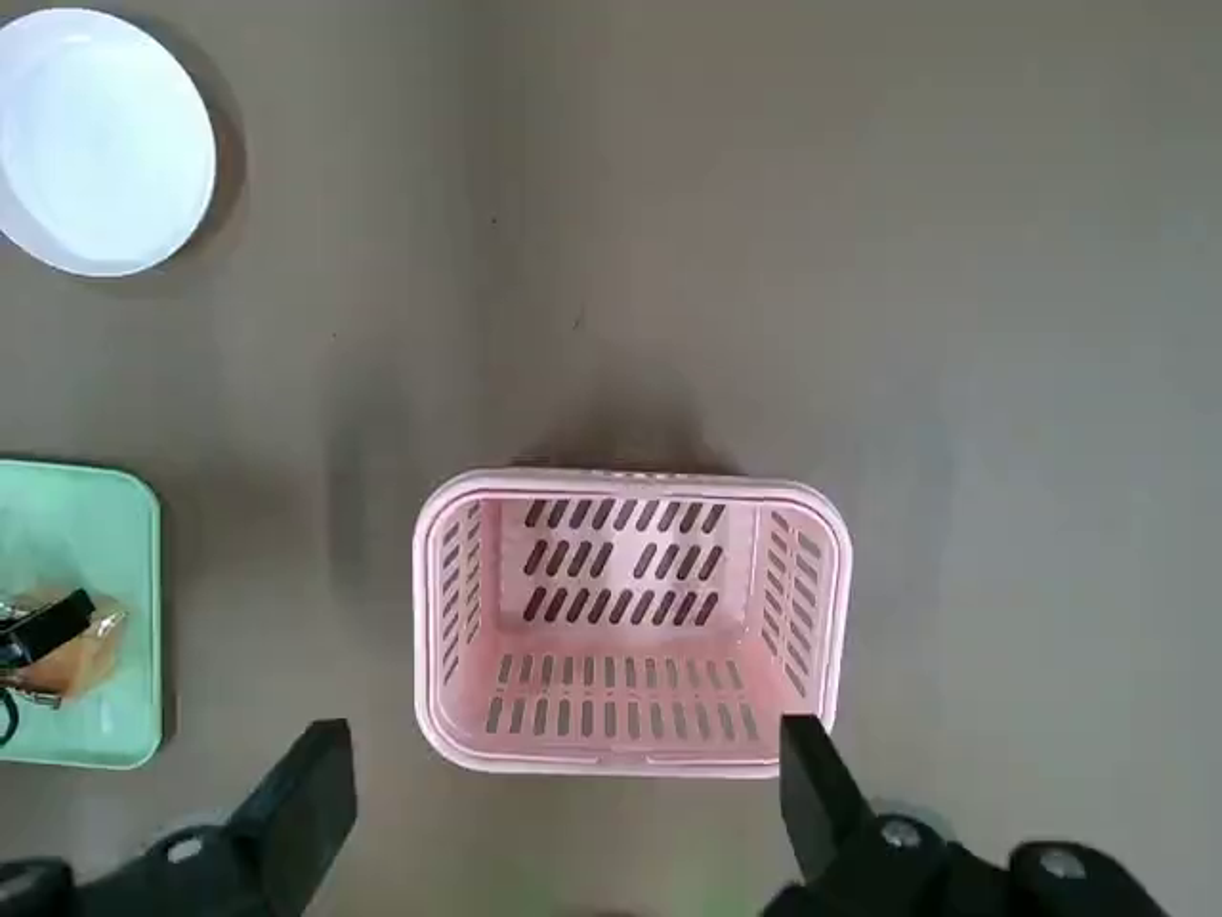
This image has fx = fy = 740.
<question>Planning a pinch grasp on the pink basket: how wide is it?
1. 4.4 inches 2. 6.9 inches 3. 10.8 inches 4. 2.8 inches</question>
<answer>3.</answer>
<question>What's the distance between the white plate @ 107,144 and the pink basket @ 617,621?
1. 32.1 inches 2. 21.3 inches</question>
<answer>2.</answer>
